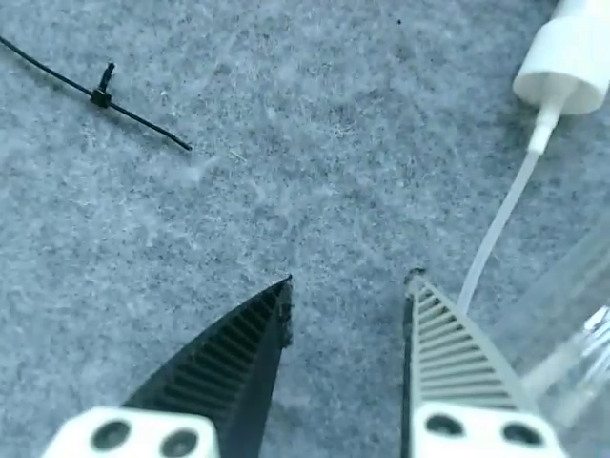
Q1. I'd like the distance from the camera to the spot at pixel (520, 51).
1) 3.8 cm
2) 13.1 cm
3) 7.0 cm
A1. 2) 13.1 cm

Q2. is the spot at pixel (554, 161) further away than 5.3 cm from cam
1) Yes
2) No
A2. 1) Yes

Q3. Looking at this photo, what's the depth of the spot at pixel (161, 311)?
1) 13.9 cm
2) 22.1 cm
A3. 1) 13.9 cm

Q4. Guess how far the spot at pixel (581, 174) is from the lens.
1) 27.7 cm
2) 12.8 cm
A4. 2) 12.8 cm

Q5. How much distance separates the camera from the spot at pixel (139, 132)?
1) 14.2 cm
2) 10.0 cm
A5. 1) 14.2 cm

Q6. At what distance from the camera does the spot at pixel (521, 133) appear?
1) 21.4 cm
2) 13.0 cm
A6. 2) 13.0 cm

